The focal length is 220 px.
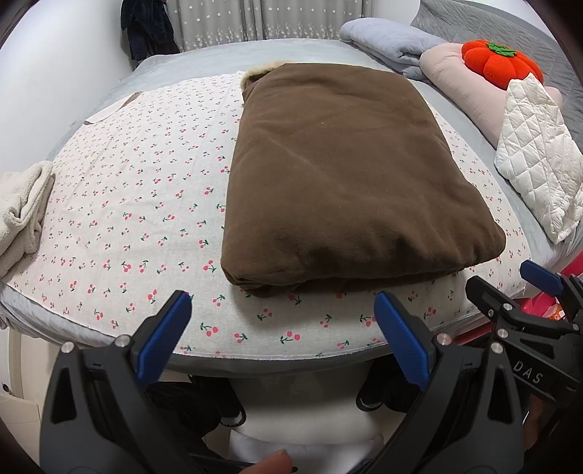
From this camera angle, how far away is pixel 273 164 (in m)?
0.18

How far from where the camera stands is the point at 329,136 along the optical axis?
0.20 metres

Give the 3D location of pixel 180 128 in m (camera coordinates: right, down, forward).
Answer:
(-0.209, -0.214, 0.384)

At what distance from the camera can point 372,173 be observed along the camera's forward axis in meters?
0.17

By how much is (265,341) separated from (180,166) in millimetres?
281

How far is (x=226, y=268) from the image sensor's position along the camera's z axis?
0.16 metres

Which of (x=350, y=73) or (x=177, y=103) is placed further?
(x=177, y=103)

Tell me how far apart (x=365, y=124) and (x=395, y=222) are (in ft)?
0.40

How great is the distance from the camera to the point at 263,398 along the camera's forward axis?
50.0cm

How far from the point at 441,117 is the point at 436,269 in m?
0.54

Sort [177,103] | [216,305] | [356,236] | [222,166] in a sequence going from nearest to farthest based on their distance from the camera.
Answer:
[356,236], [216,305], [222,166], [177,103]

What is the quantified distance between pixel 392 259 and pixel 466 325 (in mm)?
164

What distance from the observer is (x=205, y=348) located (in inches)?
7.08

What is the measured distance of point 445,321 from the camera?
0.18 meters

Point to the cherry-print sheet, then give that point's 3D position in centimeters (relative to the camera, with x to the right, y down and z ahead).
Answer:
(120, 204), at (-25.4, -4.6, 27.9)

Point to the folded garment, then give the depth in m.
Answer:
(343, 182), 0.167 m

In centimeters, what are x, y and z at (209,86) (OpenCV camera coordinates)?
(-21.5, -42.6, 51.8)

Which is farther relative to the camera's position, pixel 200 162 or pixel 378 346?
pixel 200 162

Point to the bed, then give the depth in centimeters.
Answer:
(219,58), 76.5 centimeters

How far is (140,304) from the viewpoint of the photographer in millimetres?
199
